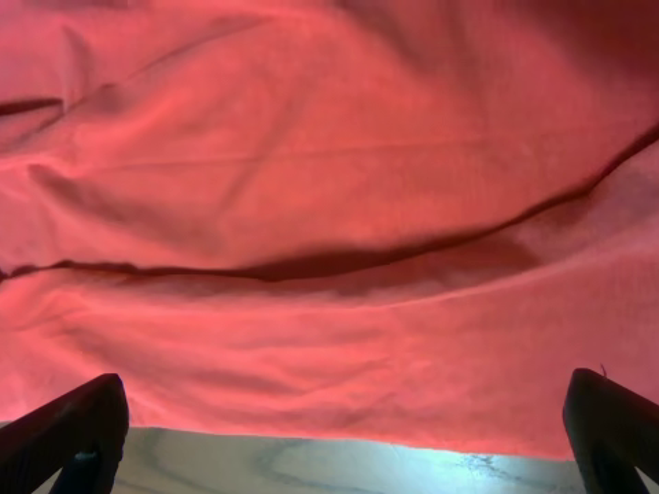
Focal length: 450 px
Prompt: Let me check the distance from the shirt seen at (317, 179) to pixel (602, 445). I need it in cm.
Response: Somewhere around 17.4 centimeters.

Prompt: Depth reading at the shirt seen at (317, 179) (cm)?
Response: The depth is 22.9 centimeters.

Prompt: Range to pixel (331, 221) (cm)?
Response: It's about 23.2 centimeters away.

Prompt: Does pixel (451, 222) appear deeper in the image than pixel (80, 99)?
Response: No.

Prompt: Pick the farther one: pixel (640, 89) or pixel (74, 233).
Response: Pixel (74, 233) is deeper.

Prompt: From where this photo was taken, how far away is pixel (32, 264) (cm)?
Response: Close to 31.8 centimeters.

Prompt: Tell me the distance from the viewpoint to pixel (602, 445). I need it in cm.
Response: Depth: 8.1 centimeters.

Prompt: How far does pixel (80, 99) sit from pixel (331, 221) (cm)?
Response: Around 17.0 centimeters.

